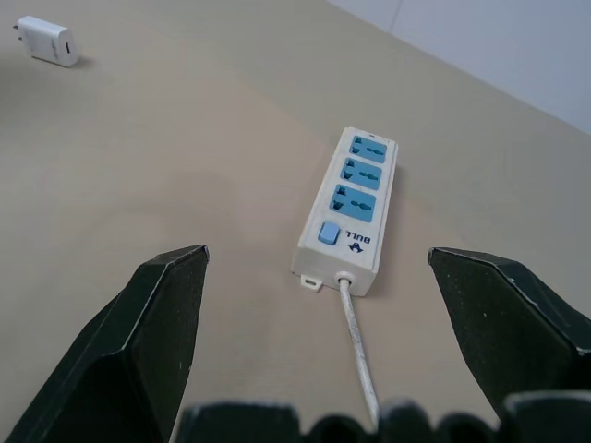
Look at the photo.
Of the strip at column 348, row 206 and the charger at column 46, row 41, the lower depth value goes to the strip.
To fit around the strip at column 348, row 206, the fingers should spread 5.4 cm.
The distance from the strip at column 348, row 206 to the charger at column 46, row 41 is 36.5 cm.
